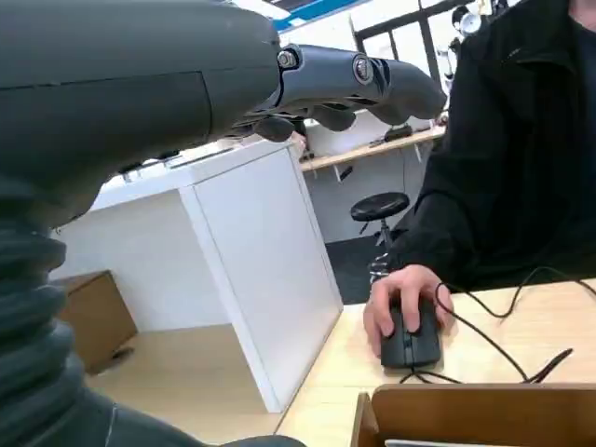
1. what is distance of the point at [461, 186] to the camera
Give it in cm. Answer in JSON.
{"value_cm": 61}
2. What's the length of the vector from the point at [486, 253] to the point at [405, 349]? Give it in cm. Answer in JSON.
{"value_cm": 34}
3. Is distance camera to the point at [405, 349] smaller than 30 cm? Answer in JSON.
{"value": false}
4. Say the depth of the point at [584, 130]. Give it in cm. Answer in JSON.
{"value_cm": 52}
